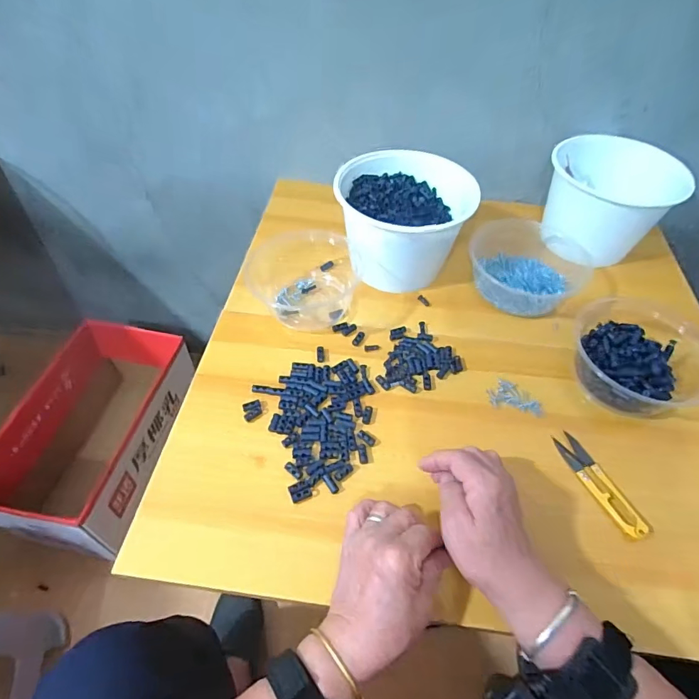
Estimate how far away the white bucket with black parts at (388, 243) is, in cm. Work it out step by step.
Edge pixels: (334, 195), (480, 195)
True size ≈ 18.4 cm
Size in the image = 480 − 334 = 146 px
Focal length ≈ 450 px
Distance = focal length × true size ÷ size in the image = 450 × 18.4 ÷ 146 = 56.7 cm
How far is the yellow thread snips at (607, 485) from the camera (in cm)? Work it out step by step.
Edge pixels: (555, 437), (642, 539)
True size ≈ 12.2 cm
Size in the image = √((642 − 555)² + (539 − 437)²) = 134 px
Distance = focal length × true size ÷ size in the image = 450 × 12.2 ÷ 134 = 41.0 cm
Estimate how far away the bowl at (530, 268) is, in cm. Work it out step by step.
Edge pixels: (472, 267), (592, 268)
True size ≈ 14.9 cm
Size in the image = √((592 − 472)² + (268 − 267)²) = 120 px
Distance = focal length × true size ÷ size in the image = 450 × 14.9 ÷ 120 = 55.9 cm
